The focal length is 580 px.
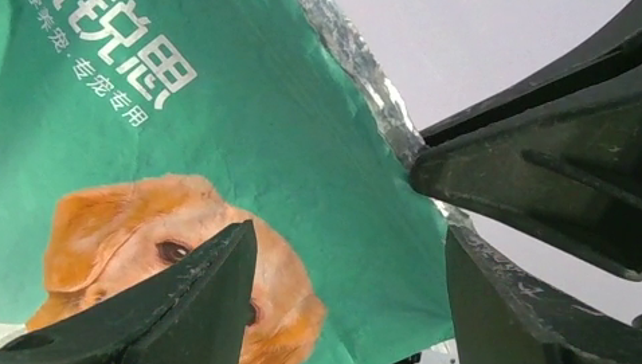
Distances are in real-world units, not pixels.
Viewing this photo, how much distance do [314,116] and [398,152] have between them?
0.029 m

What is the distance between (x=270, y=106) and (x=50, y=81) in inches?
2.84

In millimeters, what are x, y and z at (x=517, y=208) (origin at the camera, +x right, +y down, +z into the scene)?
(61, 8, 175)

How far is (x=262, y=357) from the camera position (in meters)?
0.238

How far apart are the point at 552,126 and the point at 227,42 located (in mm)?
100

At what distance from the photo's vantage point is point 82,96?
0.191 meters

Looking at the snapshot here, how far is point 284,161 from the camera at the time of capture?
19.7cm

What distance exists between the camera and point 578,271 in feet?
2.582

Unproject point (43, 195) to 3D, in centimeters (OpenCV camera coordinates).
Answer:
(-9.8, 0.5, 21.1)

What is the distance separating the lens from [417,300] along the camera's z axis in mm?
217

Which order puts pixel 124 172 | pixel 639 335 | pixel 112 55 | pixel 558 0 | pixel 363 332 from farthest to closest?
pixel 558 0
pixel 363 332
pixel 124 172
pixel 112 55
pixel 639 335

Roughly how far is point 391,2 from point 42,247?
2.127ft

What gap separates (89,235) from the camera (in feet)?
0.705

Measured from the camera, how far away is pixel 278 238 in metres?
0.214

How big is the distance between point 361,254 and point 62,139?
11.1 centimetres

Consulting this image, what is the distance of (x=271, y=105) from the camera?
18.6 centimetres

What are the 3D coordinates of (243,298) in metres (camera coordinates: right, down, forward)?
(-0.018, 0.027, 0.138)

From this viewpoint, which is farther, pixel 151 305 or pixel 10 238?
pixel 10 238

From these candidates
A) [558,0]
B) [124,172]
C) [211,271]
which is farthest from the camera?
[558,0]

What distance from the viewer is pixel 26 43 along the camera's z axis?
18.8cm

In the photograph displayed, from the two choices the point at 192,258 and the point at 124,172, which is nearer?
the point at 192,258

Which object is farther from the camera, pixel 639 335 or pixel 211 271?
pixel 211 271

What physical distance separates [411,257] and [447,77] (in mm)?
612
